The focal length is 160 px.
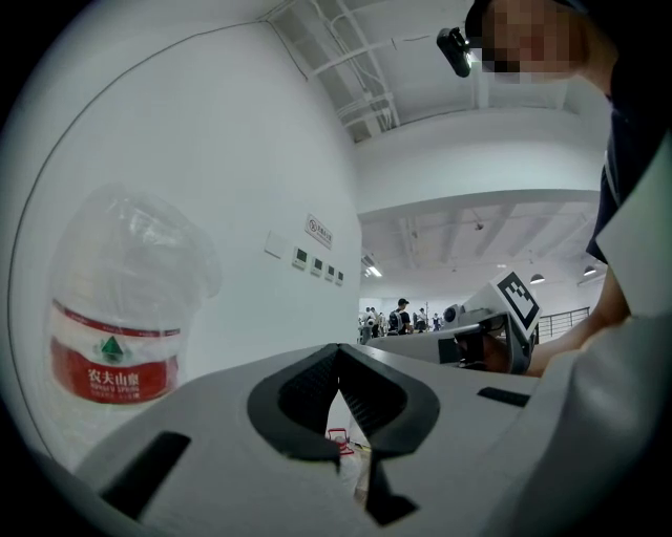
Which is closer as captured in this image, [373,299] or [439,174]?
[439,174]

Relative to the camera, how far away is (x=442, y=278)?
406.3 centimetres

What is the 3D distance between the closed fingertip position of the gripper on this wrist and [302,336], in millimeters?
626

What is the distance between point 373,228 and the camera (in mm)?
3222

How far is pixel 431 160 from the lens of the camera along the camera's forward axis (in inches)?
43.78

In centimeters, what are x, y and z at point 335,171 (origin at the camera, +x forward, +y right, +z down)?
(107.5, 0.7, -72.1)

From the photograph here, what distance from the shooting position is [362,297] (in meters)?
4.852

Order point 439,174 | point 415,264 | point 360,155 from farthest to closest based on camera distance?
point 415,264, point 360,155, point 439,174

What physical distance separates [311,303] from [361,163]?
1563mm

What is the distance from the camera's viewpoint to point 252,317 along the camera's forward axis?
1.549 ft

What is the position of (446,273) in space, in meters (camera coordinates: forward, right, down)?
(4.054, 3.257, 0.154)

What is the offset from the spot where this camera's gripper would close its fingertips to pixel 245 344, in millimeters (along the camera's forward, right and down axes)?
(324, -289, 189)

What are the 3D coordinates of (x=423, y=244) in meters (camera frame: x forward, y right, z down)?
(3.542, 2.163, -0.562)

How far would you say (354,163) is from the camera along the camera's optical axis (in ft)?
4.810

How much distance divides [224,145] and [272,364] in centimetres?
65.5

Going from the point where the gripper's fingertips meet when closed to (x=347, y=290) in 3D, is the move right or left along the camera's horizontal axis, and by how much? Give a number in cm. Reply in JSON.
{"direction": "right", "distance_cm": 7.6}

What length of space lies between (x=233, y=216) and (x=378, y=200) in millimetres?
1169

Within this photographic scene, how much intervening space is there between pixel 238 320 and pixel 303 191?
650mm

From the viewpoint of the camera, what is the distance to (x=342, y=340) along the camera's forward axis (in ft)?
3.157

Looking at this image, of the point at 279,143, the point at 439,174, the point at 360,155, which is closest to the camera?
the point at 279,143

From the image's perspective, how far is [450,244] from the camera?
10.555ft

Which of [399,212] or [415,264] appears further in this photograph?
[415,264]

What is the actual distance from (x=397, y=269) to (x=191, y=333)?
491.3cm

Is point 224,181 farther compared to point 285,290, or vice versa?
point 285,290

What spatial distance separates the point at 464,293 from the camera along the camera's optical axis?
12.321 ft

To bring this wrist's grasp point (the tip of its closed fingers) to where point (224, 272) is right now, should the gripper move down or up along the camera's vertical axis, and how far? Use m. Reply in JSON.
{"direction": "up", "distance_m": 0.041}

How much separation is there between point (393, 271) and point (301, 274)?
4.468 metres
